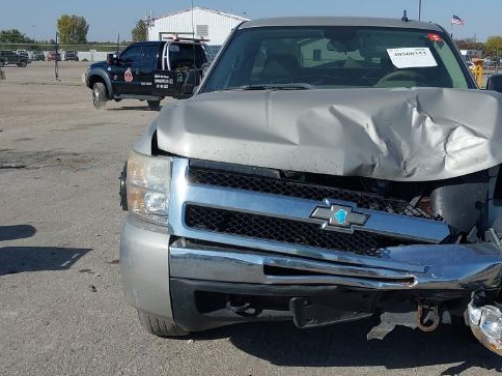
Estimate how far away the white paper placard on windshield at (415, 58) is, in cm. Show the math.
Edge pixels: (390, 59), (434, 57)
Actual span ≈ 30.6 cm
Span in pixels = √((434 − 390)² + (59 − 57)²) = 44 px
Focal length ≈ 710 px
Depth = focal length × actual span / span in pixels = 710 × 30.6 / 44 = 493.8 cm
